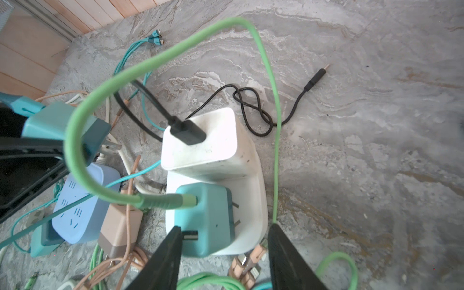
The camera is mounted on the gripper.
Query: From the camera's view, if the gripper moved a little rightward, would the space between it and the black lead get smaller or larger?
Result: smaller
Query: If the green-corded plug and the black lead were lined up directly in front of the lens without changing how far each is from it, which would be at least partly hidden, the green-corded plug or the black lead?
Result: the black lead
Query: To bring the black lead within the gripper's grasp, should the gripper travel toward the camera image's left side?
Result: no
